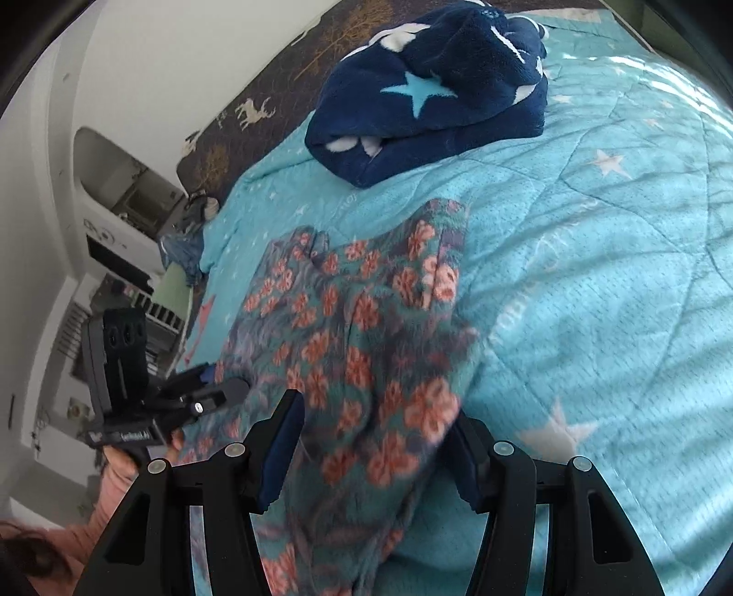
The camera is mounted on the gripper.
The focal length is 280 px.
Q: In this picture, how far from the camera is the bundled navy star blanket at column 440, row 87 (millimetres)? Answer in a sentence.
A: Looking through the camera, the bundled navy star blanket at column 440, row 87 is about 145 millimetres away.
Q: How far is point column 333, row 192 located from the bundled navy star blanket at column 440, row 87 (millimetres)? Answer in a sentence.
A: Measured point to point, point column 333, row 192 and the bundled navy star blanket at column 440, row 87 are 175 millimetres apart.
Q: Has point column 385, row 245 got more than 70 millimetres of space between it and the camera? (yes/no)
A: Yes.
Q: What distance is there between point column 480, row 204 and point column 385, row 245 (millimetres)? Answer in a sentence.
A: Measured point to point, point column 480, row 204 and point column 385, row 245 are 62 millimetres apart.
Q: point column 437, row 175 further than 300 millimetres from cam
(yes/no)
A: No.
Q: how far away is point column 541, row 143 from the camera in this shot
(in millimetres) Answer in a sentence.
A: In this image, the depth of point column 541, row 143 is roughly 137 millimetres.
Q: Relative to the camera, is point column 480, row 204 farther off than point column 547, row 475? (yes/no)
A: Yes.
